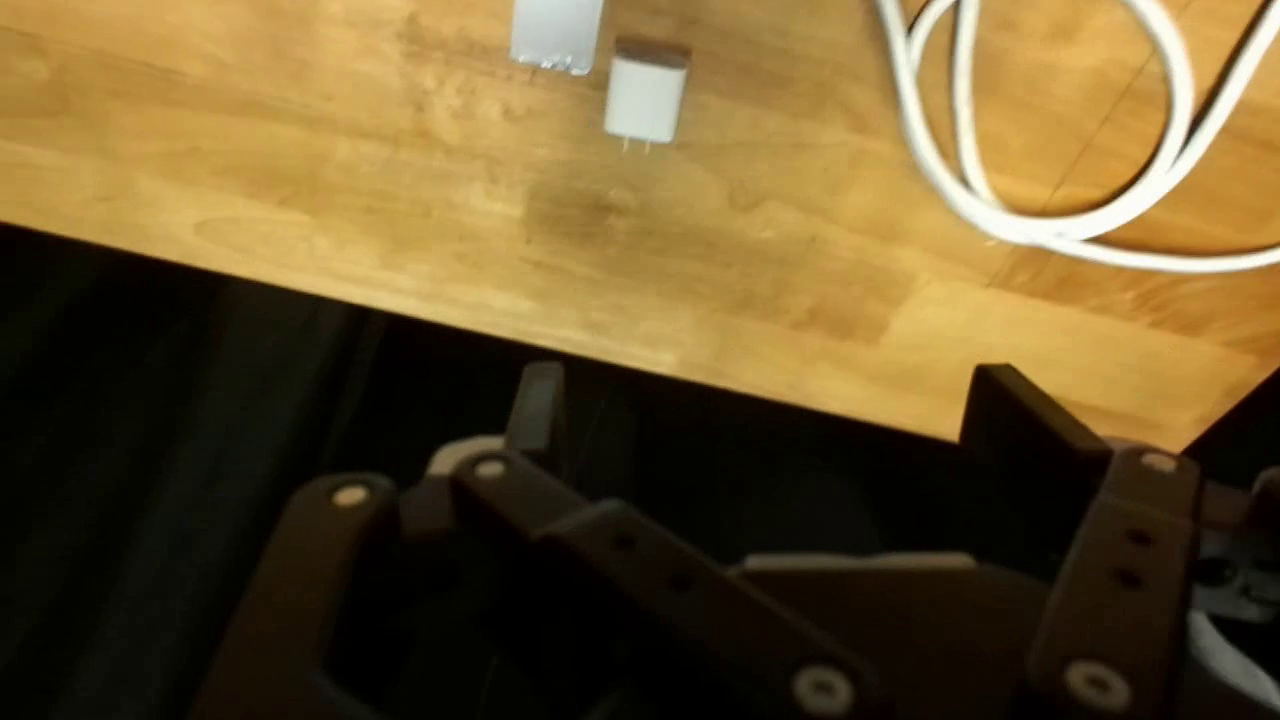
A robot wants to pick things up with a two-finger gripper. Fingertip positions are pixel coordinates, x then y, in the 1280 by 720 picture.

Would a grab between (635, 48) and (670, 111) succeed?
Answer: No

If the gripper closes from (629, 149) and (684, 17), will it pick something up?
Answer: Yes

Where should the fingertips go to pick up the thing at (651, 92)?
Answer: [[593, 76], [701, 97]]

